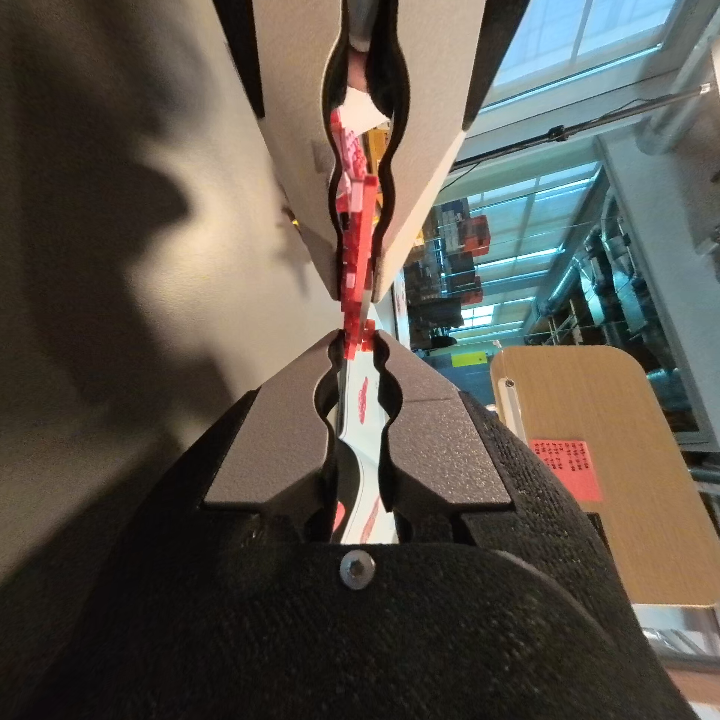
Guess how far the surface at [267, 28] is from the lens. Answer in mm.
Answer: 85
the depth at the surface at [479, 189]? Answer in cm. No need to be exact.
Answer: 339
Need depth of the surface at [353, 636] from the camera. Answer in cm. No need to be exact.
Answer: 4
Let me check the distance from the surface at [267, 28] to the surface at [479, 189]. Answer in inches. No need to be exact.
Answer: 158
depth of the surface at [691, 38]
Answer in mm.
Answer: 2481
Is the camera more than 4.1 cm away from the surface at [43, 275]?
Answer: yes
